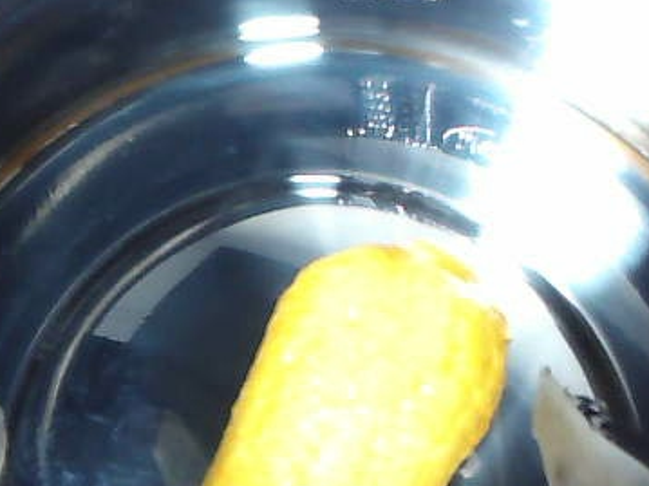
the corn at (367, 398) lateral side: right
